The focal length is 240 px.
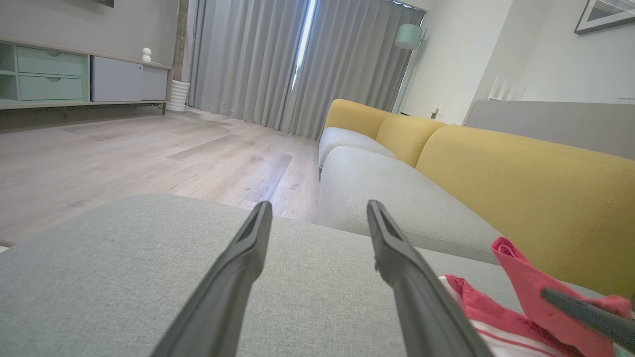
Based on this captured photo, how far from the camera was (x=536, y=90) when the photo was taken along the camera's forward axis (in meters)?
1.505

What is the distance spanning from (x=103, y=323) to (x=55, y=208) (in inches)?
39.28

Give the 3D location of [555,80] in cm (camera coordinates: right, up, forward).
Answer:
(143.3, 65.4, 137.7)

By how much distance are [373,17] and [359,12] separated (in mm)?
198

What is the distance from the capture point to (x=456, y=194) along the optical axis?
3.741 ft

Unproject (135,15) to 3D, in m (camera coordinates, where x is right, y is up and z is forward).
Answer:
(-1.729, 1.650, 2.197)

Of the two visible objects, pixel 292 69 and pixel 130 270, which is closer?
pixel 130 270

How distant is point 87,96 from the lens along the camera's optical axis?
1.633 m

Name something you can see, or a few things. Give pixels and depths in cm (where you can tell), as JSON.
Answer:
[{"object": "yellow sofa", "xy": [521, 183], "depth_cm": 81.5}, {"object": "garment", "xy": [516, 278]}]

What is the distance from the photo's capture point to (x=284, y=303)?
0.248m

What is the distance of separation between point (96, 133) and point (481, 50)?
2788 millimetres

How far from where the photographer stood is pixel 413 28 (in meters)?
2.746

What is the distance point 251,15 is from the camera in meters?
3.197

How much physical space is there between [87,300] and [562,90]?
207.2 cm

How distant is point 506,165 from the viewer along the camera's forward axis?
903 millimetres

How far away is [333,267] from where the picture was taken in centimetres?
32.4

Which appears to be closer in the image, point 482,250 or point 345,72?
point 482,250

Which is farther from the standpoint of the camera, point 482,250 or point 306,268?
point 482,250
